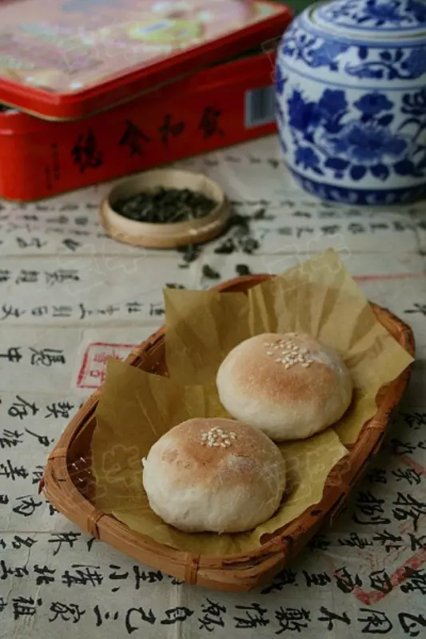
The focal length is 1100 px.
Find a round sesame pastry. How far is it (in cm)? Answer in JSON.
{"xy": [214, 477], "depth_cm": 53.1}
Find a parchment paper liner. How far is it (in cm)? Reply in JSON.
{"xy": [200, 363], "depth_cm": 63.0}
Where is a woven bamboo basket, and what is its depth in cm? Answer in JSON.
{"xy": [190, 565], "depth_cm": 49.8}
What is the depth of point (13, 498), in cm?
56.9
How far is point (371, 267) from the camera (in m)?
0.755
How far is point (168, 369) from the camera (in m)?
0.620
